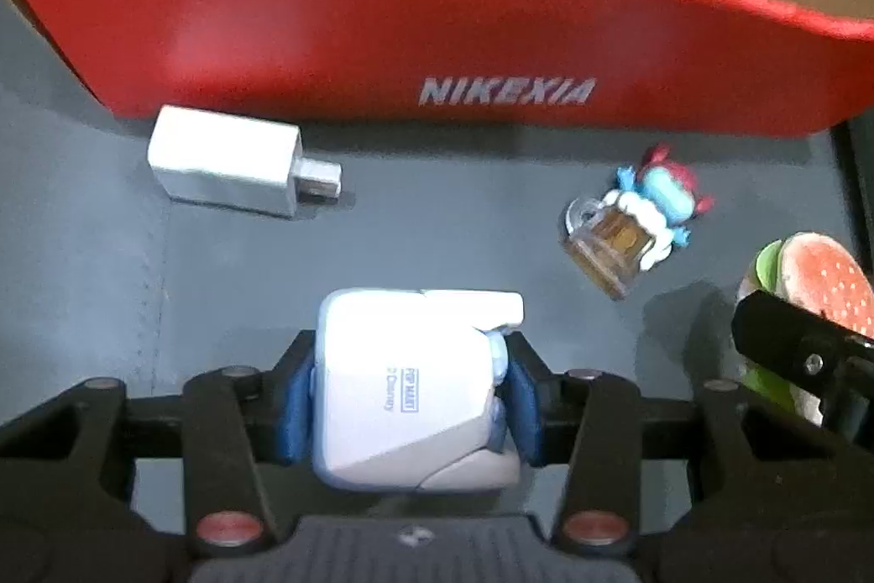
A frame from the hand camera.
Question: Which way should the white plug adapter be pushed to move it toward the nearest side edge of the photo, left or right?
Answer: left

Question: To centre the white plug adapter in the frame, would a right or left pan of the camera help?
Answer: left

